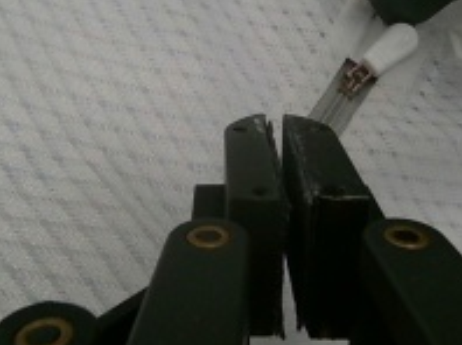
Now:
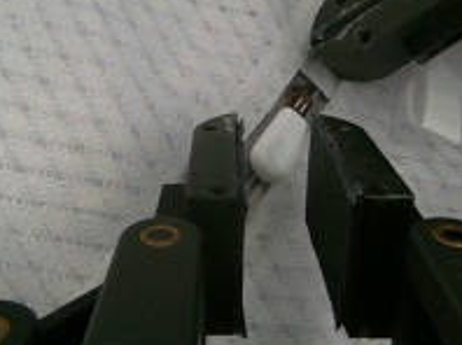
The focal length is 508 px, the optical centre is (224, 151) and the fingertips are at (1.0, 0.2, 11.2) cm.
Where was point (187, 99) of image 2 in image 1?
[262, 85]
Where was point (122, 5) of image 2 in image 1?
[208, 14]
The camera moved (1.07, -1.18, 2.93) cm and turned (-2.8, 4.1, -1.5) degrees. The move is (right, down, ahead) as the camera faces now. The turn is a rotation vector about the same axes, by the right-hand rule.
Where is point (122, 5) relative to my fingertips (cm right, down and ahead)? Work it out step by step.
Same point in image 1: (208, 14)
Lens distortion: small
With the camera's turn undone = (208, 14) rotated by (2.8, -4.1, 1.5) degrees = (175, -15)
Disparity in x = 175 - 122 = 53 px
Pixels from centre = 175 - 224 = -49 px
Depth = (focal length · move right - pixels from centre · move ahead) / disparity = (508 · 1.07 - (-49) · 2.93) / 53 = (543.56 - (-143.57)) / 53 = 687.13 / 53 = 13.0 cm
Right of the camera = (x - centre x) · depth / focal length = (122 - 224) · 13.0 / 508 = -2.6 cm
Down from the camera = (y - centre y) · depth / focal length = (5 - 151) · 13.0 / 508 = -3.7 cm
From the fingertips = (right, down, depth) - fingertips = (-2.6, -3.7, 13.0) - (1.0, 0.2, 11.2) = (-3.6, -3.9, 1.8) cm
Between the fingers? no
